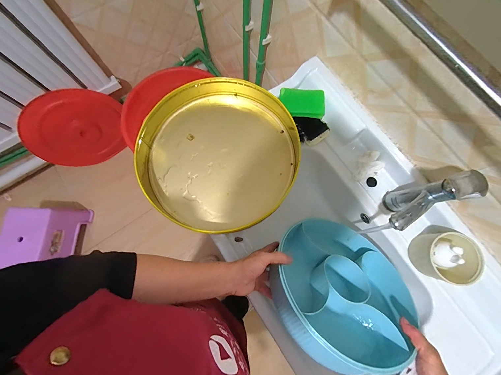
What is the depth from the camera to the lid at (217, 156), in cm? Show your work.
Opposite edges: (133, 156), (299, 156)
Actual size across the line of sight ≈ 37.1 cm
Apparent size = 299 - 133 = 166 px
Focal length ≈ 220 px
Depth = focal length · actual size / apparent size = 220 · 37.1 / 166 = 49.2 cm
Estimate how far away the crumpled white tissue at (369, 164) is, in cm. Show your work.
Opposite edges: (356, 166), (384, 166)
Actual size across the line of sight ≈ 6.6 cm
Apparent size = 384 - 356 = 28 px
Depth = focal length · actual size / apparent size = 220 · 6.6 / 28 = 51.9 cm
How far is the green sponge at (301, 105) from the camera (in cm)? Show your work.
Opposite edges: (279, 99), (324, 102)
Actual size across the line of sight ≈ 10.9 cm
Apparent size = √((324 - 279)² + (102 - 99)²) = 45 px
Depth = focal length · actual size / apparent size = 220 · 10.9 / 45 = 53.3 cm
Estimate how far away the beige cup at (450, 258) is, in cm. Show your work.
Opposite edges: (409, 243), (484, 268)
Actual size across the line of sight ≈ 15.7 cm
Apparent size = √((484 - 409)² + (268 - 243)²) = 79 px
Depth = focal length · actual size / apparent size = 220 · 15.7 / 79 = 43.7 cm
